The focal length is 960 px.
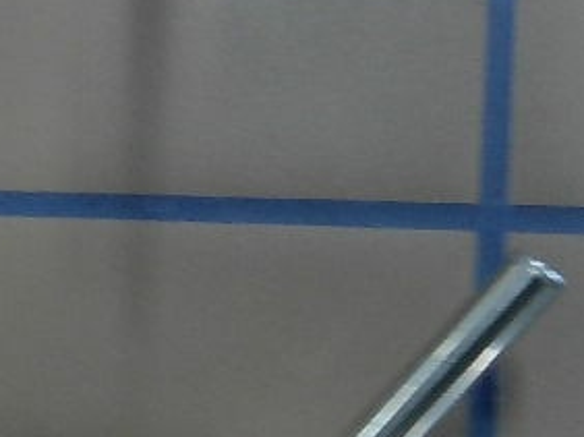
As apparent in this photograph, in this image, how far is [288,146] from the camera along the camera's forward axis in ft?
1.194

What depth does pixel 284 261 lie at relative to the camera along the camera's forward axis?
35.8 cm

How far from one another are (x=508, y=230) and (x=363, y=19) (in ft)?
0.312

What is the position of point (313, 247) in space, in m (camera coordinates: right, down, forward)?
(0.008, 0.011, 0.358)

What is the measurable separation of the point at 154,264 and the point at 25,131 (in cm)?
7.3

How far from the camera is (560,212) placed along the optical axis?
1.181 ft

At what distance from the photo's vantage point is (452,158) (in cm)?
36.3

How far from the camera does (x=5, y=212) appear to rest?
0.361 m

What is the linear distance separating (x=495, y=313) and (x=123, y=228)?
141 mm

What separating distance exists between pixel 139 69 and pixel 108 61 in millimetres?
13

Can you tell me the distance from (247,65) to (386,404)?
14.1 centimetres

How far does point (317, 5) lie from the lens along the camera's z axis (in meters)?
0.372

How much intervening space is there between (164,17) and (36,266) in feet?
0.355

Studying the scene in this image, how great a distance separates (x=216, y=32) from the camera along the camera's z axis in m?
0.370

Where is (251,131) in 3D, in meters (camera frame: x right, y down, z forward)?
(-0.015, -0.033, 0.365)

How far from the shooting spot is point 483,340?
0.302 metres

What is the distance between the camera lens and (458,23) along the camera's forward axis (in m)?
0.370

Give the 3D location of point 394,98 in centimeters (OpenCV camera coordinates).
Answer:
(3.7, -4.4, 36.6)
